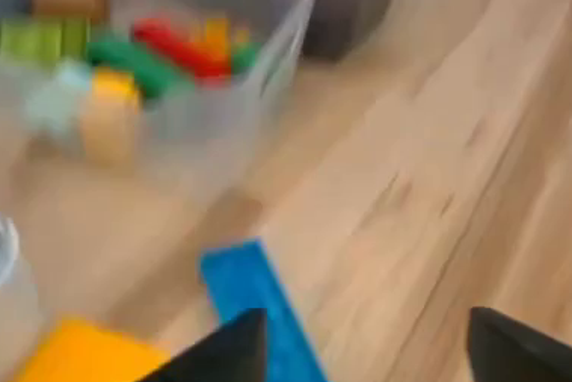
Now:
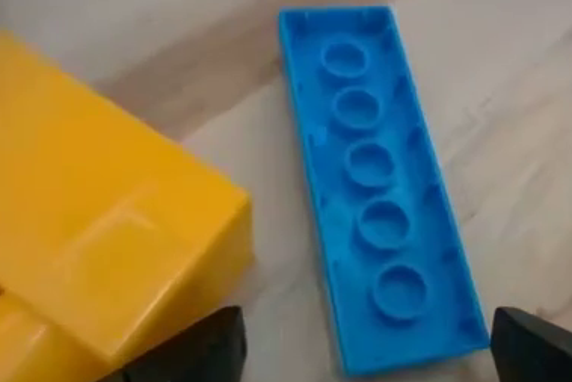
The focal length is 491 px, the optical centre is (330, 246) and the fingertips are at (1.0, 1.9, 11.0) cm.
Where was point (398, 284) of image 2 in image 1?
out of view
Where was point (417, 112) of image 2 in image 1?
[285, 299]
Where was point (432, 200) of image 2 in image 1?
[301, 344]
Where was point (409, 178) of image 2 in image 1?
[287, 332]
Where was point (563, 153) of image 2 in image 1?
[371, 293]
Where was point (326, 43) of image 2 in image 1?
[228, 267]
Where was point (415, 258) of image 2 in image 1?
[298, 378]
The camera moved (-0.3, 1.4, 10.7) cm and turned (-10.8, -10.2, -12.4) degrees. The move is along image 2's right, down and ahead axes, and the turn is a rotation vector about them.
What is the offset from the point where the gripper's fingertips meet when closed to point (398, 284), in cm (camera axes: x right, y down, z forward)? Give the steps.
Match in image 1: out of view, so can't triangulate
Estimated depth ≈ 10.9 cm
Right of the camera = (x − centre x) × depth / focal length = (398 − 330) × 10.9 / 491 = 1.5 cm
Down from the camera = (y − centre y) × depth / focal length = (284 − 246) × 10.9 / 491 = 0.8 cm
From the fingertips = (right, down, depth) − fingertips = (1.5, 0.8, 10.9) − (1.0, 1.9, 11.0) = (0.5, -1.1, -0.1) cm
Would the fingertips close on that exact spot? maybe
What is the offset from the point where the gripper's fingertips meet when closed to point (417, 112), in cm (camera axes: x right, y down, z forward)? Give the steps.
Match in image 1: (285, 299)
Lens distortion: small
Without the rotation = (285, 299) rotated by (10.8, 10.2, 12.4) degrees = (372, 205)
Disparity in y = 205 − 112 = 93 px
Pixels from centre = 205 − 246 = -41 px
Depth = (focal length × move down − pixels from centre × move ahead) / disparity = (491 × 1.4 − (-41) × 10.7) / 93 = (687.4 − (-438.7)) / 93 = 1126.1 / 93 = 12.1 cm
Right of the camera = (x − centre x) × depth / focal length = (417 − 330) × 12.1 / 491 = 2.1 cm
Down from the camera = (y − centre y) × depth / focal length = (112 − 246) × 12.1 / 491 = -3.3 cm
From the fingertips = (right, down, depth) − fingertips = (2.1, -3.3, 12.1) − (1.0, 1.9, 11.0) = (1.1, -5.2, 1.1) cm
Would the fingertips close on that exact spot? no
